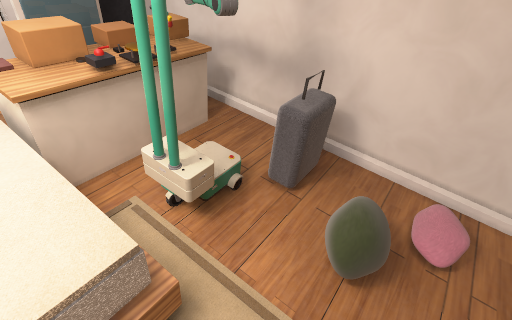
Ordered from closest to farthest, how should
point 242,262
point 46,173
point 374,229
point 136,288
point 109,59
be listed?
1. point 136,288
2. point 46,173
3. point 374,229
4. point 242,262
5. point 109,59

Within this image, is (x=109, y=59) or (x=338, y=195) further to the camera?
(x=338, y=195)

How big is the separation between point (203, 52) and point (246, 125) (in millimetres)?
844

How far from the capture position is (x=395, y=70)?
2133 millimetres

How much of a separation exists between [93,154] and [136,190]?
15.75 inches

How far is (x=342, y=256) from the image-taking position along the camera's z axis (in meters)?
1.481

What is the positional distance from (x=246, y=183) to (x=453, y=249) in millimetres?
1454

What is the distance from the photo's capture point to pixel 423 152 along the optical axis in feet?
7.480

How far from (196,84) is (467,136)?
7.254 ft

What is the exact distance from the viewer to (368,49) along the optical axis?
7.153ft

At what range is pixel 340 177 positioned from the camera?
2.418 meters

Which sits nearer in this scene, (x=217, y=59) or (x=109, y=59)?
(x=109, y=59)

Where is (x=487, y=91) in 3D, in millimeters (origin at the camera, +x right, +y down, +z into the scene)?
(1536, -454, 1860)

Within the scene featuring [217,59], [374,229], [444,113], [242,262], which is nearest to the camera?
[374,229]

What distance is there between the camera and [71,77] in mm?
1725

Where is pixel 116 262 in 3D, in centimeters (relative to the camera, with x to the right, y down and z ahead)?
(-51.5, 37.9, 103.6)

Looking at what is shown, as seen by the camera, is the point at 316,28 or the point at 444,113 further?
the point at 316,28

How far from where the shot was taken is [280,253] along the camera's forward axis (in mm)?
1766

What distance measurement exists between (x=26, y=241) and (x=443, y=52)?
2526 millimetres

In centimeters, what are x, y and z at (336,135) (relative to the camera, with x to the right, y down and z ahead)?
(77.2, -23.5, 269.0)

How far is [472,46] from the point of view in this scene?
180.4 centimetres

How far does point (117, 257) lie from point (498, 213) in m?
2.592

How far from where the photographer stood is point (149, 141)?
2408mm
